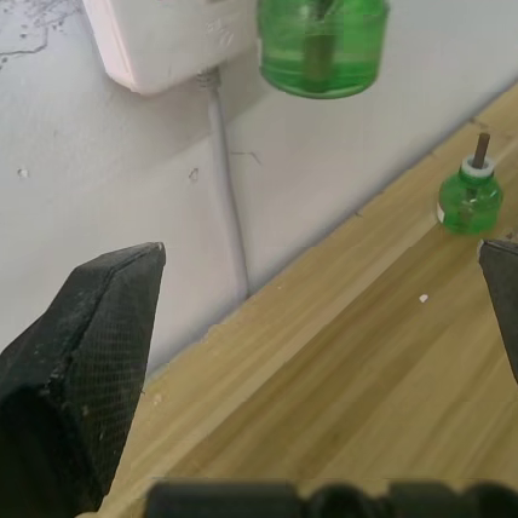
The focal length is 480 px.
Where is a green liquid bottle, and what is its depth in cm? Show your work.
Position in the image: (322, 33)
Edges: (259, 36), (383, 40)
Apparent size = √((383 - 259)² + (40 - 36)²) = 124 px
True size ≈ 4.2 cm
Distance = focal length × true size / apparent size = 480 × 4.2 / 124 = 16.3 cm
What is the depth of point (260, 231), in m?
0.311
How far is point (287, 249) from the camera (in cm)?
34.4
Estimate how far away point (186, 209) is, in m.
0.253
